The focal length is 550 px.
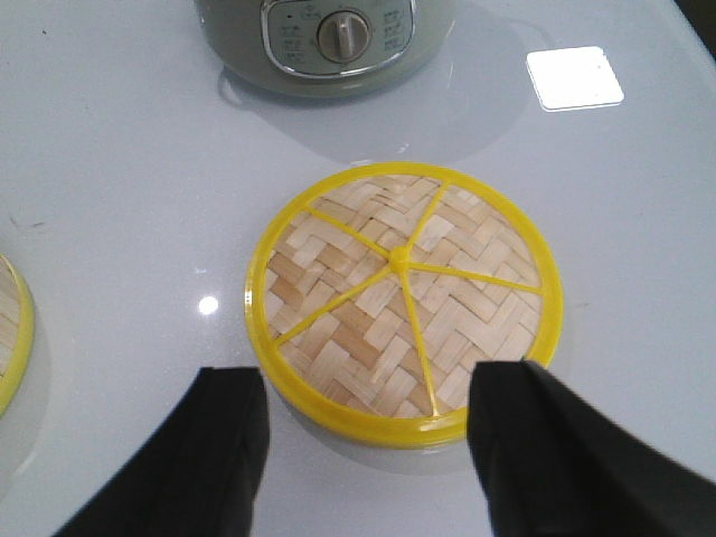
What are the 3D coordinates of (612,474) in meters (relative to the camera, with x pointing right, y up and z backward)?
(0.033, -0.028, -0.072)

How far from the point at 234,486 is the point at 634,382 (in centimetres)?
34.9

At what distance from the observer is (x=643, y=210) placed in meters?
0.436

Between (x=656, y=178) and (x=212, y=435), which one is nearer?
(x=212, y=435)

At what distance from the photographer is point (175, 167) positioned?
19.03 inches

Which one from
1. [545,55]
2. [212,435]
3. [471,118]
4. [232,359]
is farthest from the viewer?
[545,55]

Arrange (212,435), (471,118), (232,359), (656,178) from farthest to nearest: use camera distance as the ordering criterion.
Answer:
(471,118)
(656,178)
(232,359)
(212,435)

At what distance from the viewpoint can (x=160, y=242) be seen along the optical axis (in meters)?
0.441

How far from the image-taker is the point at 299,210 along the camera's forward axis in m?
0.425

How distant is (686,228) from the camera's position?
1.393ft

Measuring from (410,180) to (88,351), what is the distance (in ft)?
0.875

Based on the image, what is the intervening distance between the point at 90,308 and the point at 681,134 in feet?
1.645

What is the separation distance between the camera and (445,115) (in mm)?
503

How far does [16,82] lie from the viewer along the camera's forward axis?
0.554 metres

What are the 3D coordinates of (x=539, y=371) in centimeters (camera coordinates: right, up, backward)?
(3.5, -2.2, -10.3)

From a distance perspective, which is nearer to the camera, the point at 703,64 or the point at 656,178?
the point at 656,178

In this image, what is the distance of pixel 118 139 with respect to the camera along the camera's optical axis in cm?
50.5

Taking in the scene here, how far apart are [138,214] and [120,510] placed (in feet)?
1.375

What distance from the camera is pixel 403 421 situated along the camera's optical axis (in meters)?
0.335

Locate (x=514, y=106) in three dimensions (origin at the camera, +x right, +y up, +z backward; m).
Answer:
(0.145, 0.135, -0.504)

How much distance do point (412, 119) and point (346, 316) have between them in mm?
224

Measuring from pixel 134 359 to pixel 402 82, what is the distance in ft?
1.120

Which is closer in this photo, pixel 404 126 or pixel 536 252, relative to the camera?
pixel 536 252
